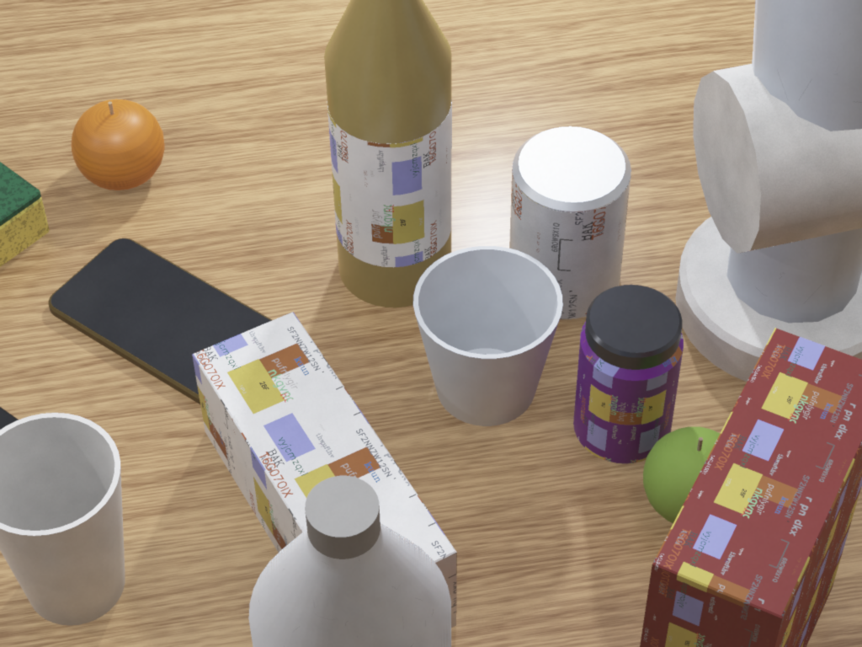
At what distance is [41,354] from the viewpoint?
3.949 feet

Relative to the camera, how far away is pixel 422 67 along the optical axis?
108.3 centimetres

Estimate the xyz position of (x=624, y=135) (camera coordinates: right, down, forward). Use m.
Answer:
(0.138, -0.134, 1.330)

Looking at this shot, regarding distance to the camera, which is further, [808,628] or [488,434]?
[488,434]

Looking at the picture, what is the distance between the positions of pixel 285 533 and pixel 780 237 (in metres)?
0.33

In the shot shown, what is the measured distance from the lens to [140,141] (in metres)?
1.26

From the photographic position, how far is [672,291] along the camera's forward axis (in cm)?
123.4

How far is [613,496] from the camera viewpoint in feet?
3.70

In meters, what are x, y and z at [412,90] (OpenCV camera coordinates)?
(-0.011, -0.136, 1.086)

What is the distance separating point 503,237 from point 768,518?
436mm

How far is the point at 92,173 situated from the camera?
126.7cm

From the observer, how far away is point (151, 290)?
122.8 centimetres

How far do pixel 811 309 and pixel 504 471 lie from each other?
0.713 ft

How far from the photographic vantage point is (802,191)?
105.7cm

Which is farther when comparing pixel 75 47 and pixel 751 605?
pixel 75 47

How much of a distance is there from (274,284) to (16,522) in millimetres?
263

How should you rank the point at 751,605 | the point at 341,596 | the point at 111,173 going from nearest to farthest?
the point at 341,596 → the point at 751,605 → the point at 111,173
